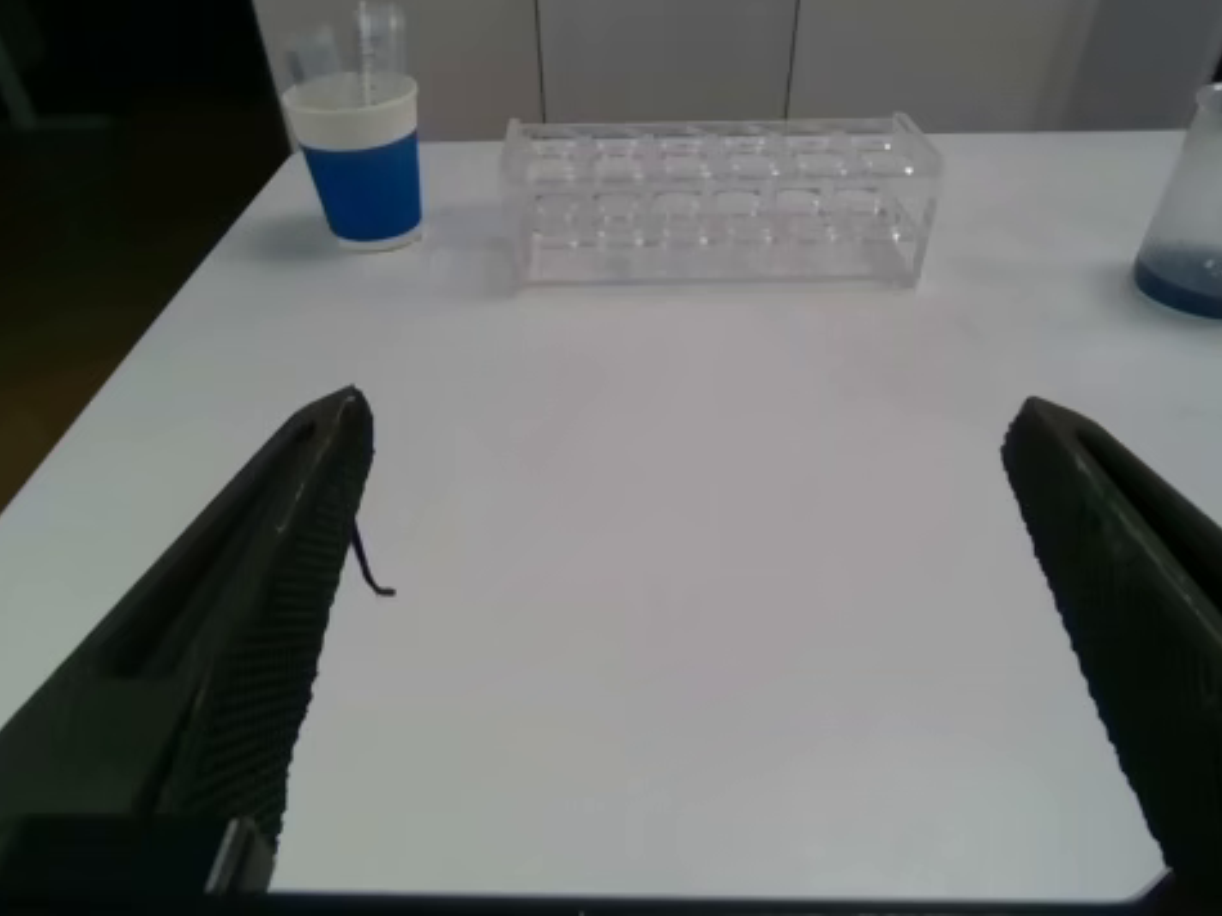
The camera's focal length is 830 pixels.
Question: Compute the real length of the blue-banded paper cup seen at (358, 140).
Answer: The span of the blue-banded paper cup seen at (358, 140) along its longest direction is 10.2 cm.

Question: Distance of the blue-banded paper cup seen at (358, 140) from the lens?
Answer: Measured from the camera, the blue-banded paper cup seen at (358, 140) is 47.7 cm away.

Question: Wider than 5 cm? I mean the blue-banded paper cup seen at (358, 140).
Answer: yes

